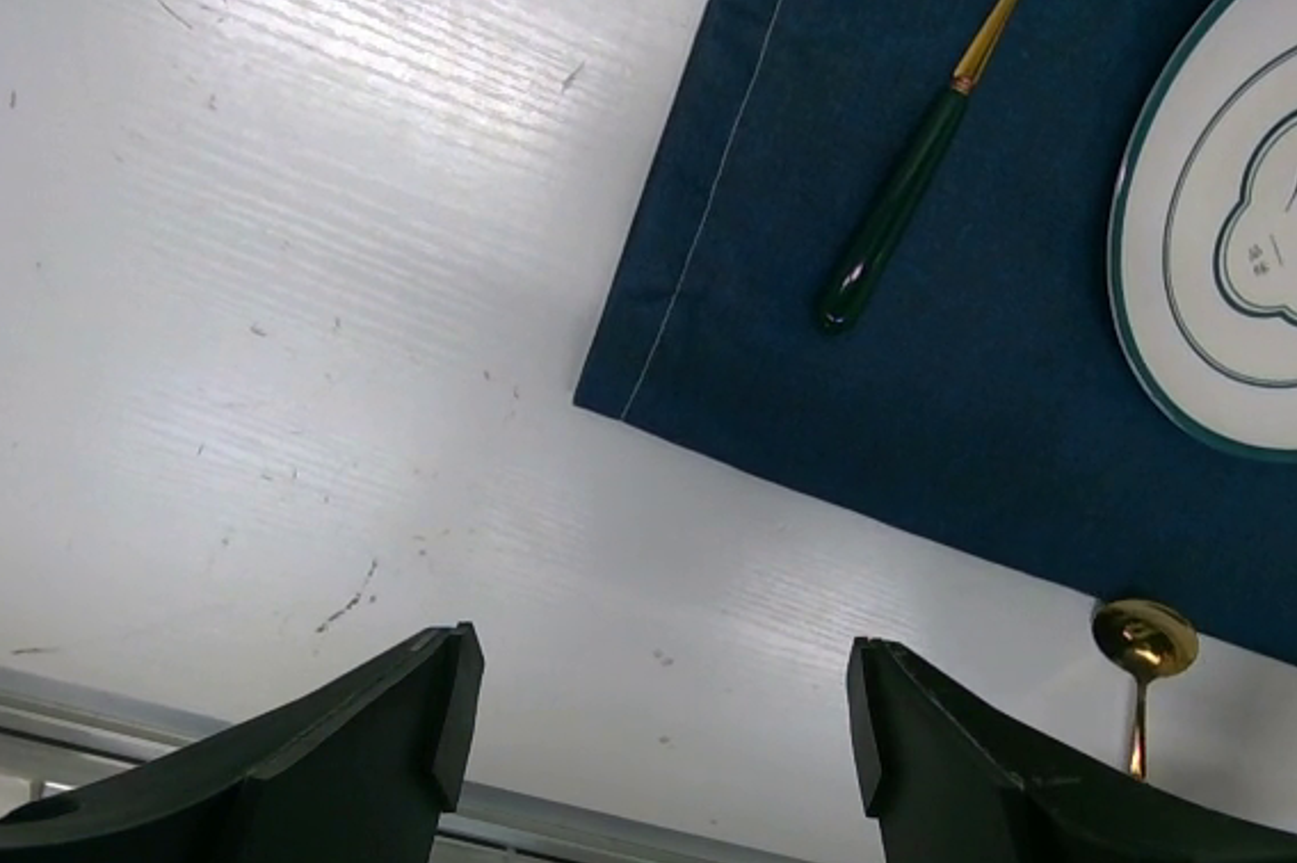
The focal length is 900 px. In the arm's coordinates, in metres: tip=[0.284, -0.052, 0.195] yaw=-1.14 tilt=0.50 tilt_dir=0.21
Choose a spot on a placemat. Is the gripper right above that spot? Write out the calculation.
Placemat: at (923, 432)
Spot straight below the gripper: (619, 403)
Error right in the picture: about 0.112 m
Error up in the picture: about -0.013 m
Picture right, in the arm's axes = (cos(yaw), sin(yaw)) = (cos(-1.14), sin(-1.14)) = (0.418, -0.909)
Picture up, in the arm's axes = (-sin(yaw), cos(yaw)) = (0.909, 0.418)
Move = error right * picture right + error up * picture up = 0.112 * (0.418, -0.909) + (-0.013) * (0.909, 0.418) = (0.035, -0.107) m
Target = tip + move = (0.284, -0.052) + (0.035, -0.107) = (0.319, -0.159) m
Length of the move = sqrt(0.035^2 + (-0.107)^2) = 0.113 m
Lined up (within 0.02 m)? 0.113 >= 0.02, so no
